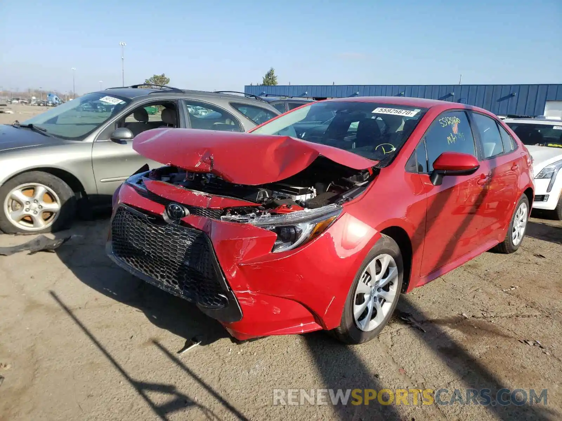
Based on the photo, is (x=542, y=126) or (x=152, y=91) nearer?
(x=152, y=91)

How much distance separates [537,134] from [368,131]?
245 inches

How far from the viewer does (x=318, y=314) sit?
243 cm

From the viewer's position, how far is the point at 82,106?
5.28 meters

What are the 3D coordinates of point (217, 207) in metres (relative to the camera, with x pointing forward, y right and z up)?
(2.56, -0.39, 0.02)

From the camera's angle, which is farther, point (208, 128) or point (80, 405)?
point (208, 128)

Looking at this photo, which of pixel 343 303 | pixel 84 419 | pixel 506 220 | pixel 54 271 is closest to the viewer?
pixel 84 419

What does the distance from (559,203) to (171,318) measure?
20.9 feet

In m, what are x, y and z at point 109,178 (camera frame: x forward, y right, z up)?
(4.71, -1.95, 0.37)

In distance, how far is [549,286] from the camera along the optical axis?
4.04 m

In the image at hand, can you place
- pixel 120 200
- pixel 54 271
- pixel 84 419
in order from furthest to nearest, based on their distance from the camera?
pixel 54 271, pixel 120 200, pixel 84 419

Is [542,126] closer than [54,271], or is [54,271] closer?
[54,271]

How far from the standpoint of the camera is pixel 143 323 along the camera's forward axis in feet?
9.61

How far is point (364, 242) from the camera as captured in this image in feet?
8.36

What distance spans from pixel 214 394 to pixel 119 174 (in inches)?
127

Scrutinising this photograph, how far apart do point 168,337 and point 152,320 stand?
0.26 m

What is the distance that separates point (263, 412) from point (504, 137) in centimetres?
387

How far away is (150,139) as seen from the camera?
319 centimetres

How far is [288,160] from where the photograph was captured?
254cm

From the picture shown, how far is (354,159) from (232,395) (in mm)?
1622

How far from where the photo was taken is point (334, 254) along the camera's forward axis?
240cm

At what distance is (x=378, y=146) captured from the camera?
3.24 metres

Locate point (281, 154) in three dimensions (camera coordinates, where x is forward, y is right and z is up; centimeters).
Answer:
(261, 0, 36)
